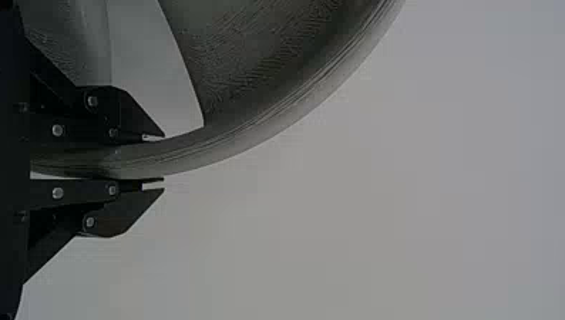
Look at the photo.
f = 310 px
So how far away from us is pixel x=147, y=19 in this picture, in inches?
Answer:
8.6 in.
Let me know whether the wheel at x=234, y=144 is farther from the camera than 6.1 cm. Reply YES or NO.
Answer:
YES
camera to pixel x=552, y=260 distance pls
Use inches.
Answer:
I'd estimate 8.6 in.
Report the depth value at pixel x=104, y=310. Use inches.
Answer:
The depth is 9.4 in.
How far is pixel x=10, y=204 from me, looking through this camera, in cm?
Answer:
The camera is 7.5 cm from pixel x=10, y=204.
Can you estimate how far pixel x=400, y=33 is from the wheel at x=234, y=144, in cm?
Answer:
Around 16.1 cm, point to point.
